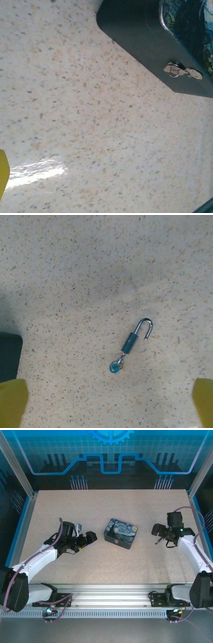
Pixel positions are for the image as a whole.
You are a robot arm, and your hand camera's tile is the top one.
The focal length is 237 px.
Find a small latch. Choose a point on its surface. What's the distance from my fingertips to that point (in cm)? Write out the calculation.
Where the fingertips would meet: at (123, 162), depth ≈ 9.3 cm
Small latch: at (182, 71), depth ≈ 23.2 cm
Ahead = object depth − fingertip depth = 23.2 − 9.3 = 13.9 cm
Right of the fingertips ≈ 5.9 cm
Down from the fingertips ≈ -3.9 cm
Distance = √(ahead² + right² + down²) = √(13.9² + 5.9² + (-3.9)²) = 15.6 cm
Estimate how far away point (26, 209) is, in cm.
18.5
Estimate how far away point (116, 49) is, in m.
0.238
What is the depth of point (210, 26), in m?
0.215
